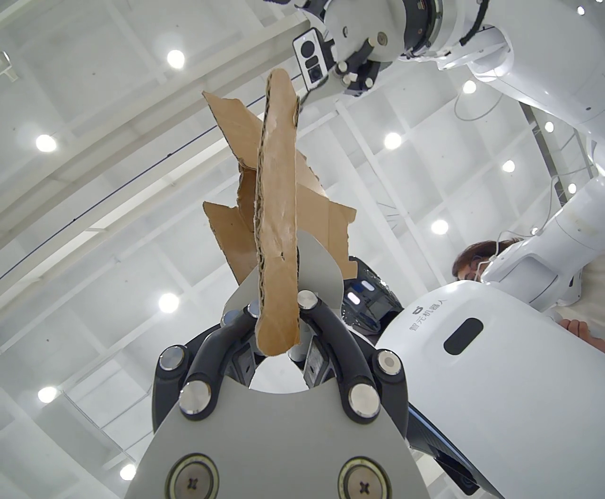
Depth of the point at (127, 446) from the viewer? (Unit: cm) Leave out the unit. 441.8
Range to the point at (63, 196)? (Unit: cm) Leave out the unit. 314.2
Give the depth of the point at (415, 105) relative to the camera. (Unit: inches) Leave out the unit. 145.4
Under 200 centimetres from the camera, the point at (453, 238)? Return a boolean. false
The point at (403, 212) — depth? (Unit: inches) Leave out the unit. 159.5
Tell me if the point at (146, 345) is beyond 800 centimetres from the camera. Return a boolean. false
